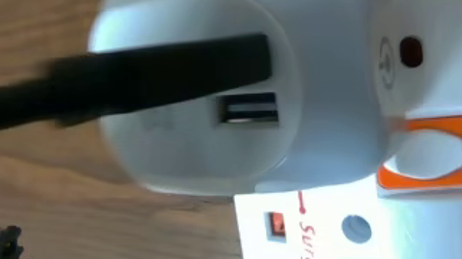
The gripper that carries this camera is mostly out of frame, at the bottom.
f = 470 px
Q1. End effector frame, image vertical: up or down toward the white adapter at (298, 131)?
A1. Up from the camera's view.

